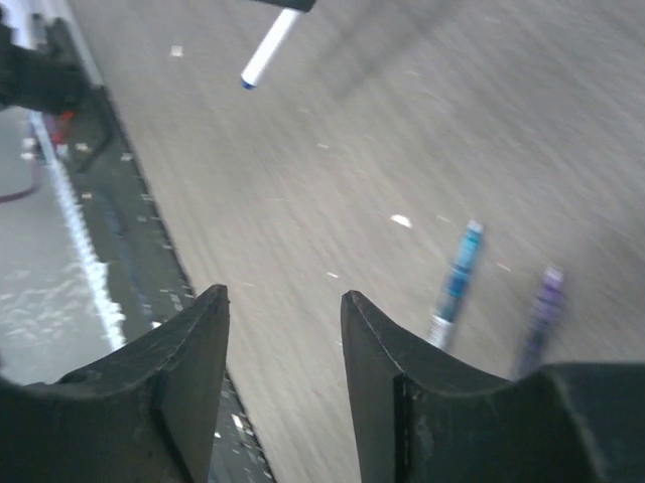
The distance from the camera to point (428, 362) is 8.4cm.
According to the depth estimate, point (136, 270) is 42.2cm from the camera.
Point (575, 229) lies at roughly 24.4cm from the camera.
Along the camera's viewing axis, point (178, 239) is 39.7cm out.
